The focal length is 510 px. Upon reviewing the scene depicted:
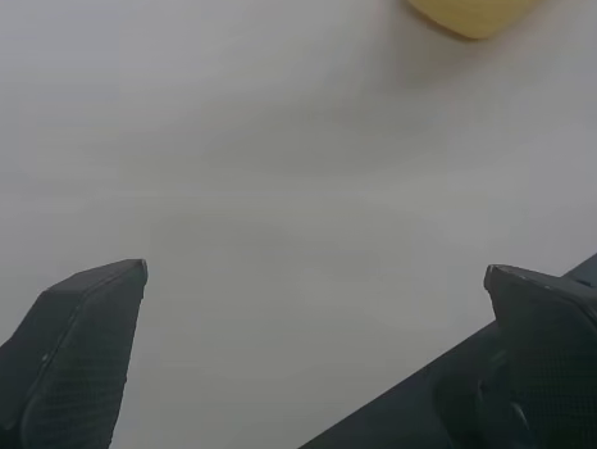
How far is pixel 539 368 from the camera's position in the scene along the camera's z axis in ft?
0.266

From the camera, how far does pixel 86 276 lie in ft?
0.272

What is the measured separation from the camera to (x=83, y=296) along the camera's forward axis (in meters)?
0.071

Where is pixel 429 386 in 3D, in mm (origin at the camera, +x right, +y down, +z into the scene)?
(54, 67, 207)

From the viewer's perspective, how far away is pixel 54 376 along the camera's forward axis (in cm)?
5.9

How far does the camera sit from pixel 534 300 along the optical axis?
8.3 centimetres

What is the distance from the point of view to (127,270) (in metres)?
0.090

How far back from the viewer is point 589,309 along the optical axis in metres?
0.070

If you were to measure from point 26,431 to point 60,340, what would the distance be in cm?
1.2

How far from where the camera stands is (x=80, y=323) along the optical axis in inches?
2.63

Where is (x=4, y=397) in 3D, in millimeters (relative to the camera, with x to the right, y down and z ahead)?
(-33, 20, 55)

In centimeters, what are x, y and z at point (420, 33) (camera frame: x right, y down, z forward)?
(5.4, -8.4, 22.8)

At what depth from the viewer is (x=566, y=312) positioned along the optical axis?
74 mm
